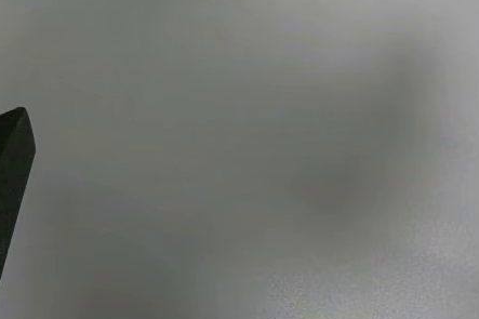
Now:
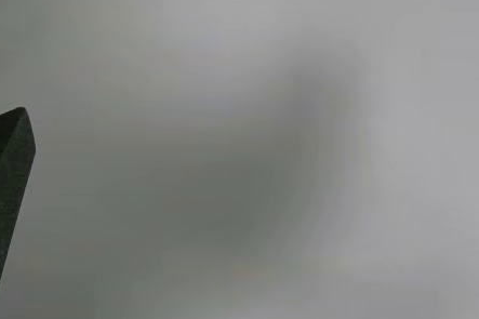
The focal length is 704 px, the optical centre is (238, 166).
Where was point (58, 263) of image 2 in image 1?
[192, 228]
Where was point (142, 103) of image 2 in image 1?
[310, 67]
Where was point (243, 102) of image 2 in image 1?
[422, 84]
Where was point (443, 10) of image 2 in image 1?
out of view
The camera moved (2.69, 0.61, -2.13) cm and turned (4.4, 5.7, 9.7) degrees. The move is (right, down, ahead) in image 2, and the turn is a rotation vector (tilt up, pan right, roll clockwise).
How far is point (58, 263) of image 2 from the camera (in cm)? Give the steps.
Same point in image 1: (192, 228)
Lens distortion: small
Without the rotation = (192, 228) rotated by (-4.4, -5.7, -9.7) degrees = (136, 297)
Shift in x = 136 − 58 = 78 px
Pixels from centre = 136 − 238 = -102 px
Depth = (focal length × move right − pixels from centre × move ahead) ÷ shift = (704 × 2.69 − (-102) × (-2.13)) ÷ 78 = (1893.76 − 217.26) ÷ 78 = 1676.5 ÷ 78 = 21.5 cm
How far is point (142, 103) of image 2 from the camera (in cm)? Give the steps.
Same point in image 1: (310, 67)
Lens distortion: small
Without the rotation = (310, 67) rotated by (-4.4, -5.7, -9.7) degrees = (227, 117)
Shift in x = 227 − 142 = 85 px
Pixels from centre = 227 − 238 = -11 px
Depth = (focal length × move right − pixels from centre × move ahead) ÷ shift = (704 × 2.69 − (-11) × (-2.13)) ÷ 85 = (1893.76 − 23.43) ÷ 85 = 1870.33 ÷ 85 = 22.0 cm
